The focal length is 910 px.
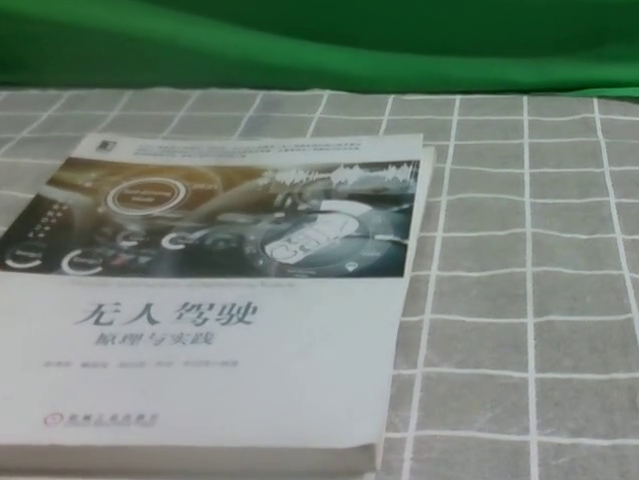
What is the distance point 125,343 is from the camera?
0.375 metres

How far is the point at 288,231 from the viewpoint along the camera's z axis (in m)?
0.442

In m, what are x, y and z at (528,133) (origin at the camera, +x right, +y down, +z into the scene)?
(0.129, -0.067, 0.553)

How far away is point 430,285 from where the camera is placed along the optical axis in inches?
16.75

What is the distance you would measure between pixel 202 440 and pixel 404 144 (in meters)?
0.254

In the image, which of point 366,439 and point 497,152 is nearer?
point 366,439

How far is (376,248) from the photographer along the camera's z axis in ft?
1.403

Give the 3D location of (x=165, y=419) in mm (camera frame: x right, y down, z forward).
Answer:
(-56, 65, 341)

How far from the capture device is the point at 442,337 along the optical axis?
0.392 metres

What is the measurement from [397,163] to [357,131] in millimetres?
78

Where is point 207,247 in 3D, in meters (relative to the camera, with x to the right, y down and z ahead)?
(-0.052, 0.004, 0.432)

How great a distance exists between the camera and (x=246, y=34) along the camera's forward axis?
2.083ft

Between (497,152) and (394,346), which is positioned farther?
(497,152)

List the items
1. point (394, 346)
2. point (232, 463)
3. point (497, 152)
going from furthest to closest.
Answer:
1. point (497, 152)
2. point (394, 346)
3. point (232, 463)

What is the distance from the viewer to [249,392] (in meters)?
0.347

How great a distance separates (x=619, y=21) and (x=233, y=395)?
38.8cm

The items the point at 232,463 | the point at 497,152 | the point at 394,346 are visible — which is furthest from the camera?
the point at 497,152

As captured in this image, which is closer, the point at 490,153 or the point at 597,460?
the point at 597,460

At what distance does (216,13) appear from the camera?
0.634 metres

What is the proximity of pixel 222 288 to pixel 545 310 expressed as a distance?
14.4 centimetres

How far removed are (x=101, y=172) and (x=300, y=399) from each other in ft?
0.697

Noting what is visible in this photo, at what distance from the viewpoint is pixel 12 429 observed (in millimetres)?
339

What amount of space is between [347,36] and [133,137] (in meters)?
0.160
